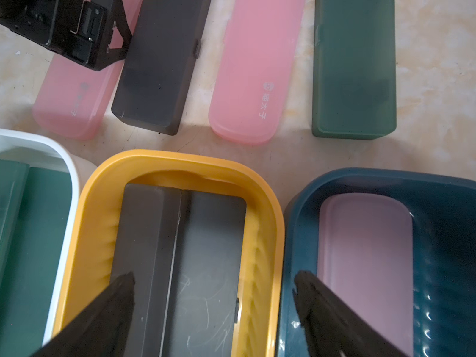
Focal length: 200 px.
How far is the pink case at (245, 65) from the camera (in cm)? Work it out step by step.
Physical size ≈ 7.7 cm
Opposite edges: (221, 60), (290, 75)
Size in pixels = sqrt((290 - 221)^2 + (75 - 60)^2) = 71 px
Depth = focal length * physical size / size in pixels = 200 * 7.7 / 71 = 21.7 cm
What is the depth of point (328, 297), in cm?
7.8
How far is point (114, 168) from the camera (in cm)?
17.1
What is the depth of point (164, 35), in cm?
22.4
